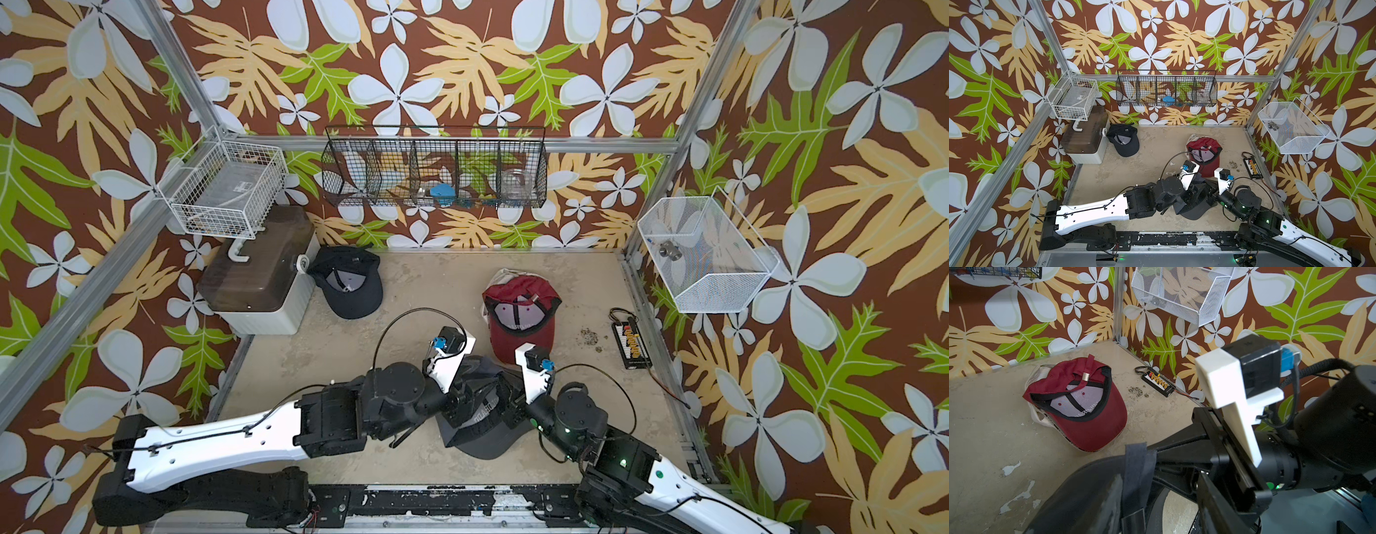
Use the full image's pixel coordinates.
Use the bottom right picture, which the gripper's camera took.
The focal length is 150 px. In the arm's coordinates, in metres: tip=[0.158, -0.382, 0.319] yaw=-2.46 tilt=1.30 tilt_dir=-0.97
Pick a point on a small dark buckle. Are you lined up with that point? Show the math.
Small dark buckle: pixel (1133, 520)
Going straight down, the gripper lands at: (1147, 501)
Error right in the image ~ -0.010 m
Error up in the image ~ -0.010 m
Image right, in the arm's axes = (cos(yaw), sin(yaw)) = (cos(-2.46), sin(-2.46)) = (-0.777, -0.630)
Image up, in the arm's axes = (-sin(yaw), cos(yaw)) = (0.630, -0.777)
Move = error right * image right + error up * image up = -0.010 * (-0.777, -0.630) + (-0.010) * (0.630, -0.777) = (0.001, 0.014) m
New position = tip + move = (0.158, -0.382) + (0.001, 0.014) = (0.159, -0.368) m
Distance to move = sqrt(0.001**2 + 0.014**2) = 0.014 m
Lined up (within 0.02 m)? 0.014 < 0.02, so yes
